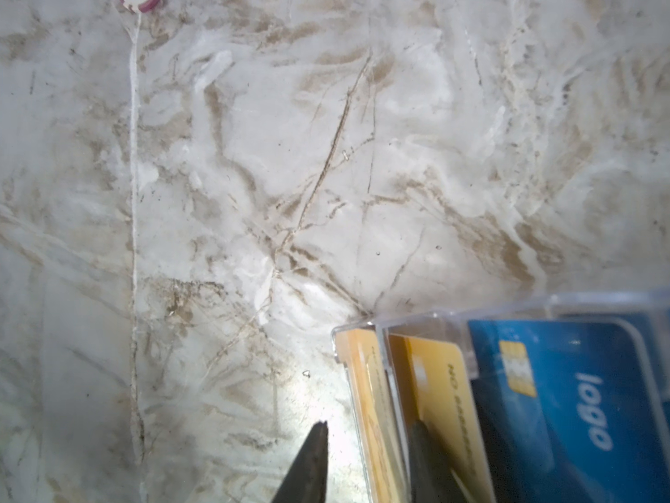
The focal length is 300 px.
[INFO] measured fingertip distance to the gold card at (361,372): 3.5 cm
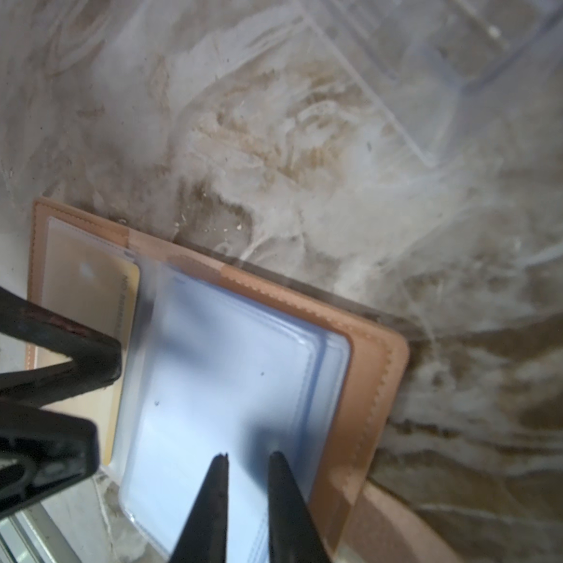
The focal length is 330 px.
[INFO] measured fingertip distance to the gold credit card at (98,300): 8.5 cm
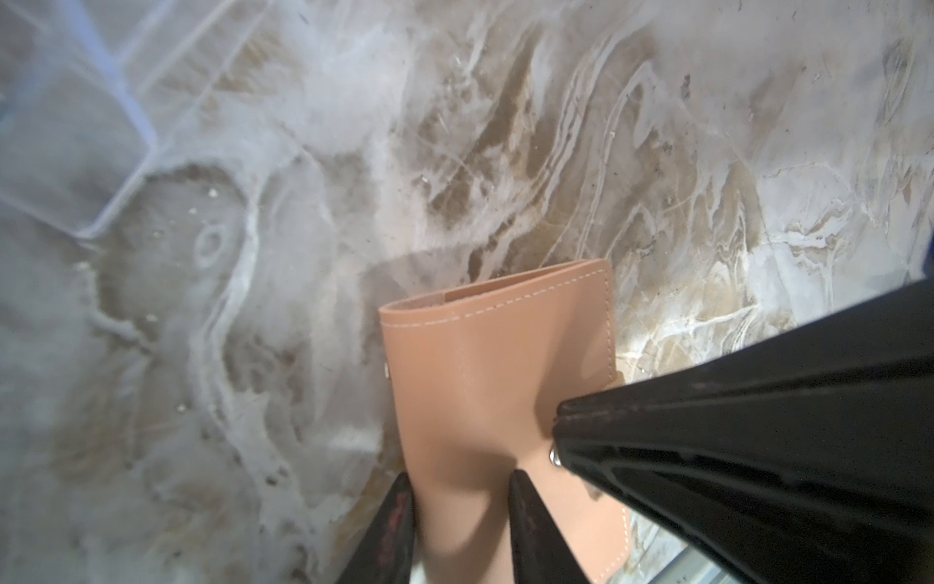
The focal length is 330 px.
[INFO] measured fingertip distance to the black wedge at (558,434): 3.4 cm
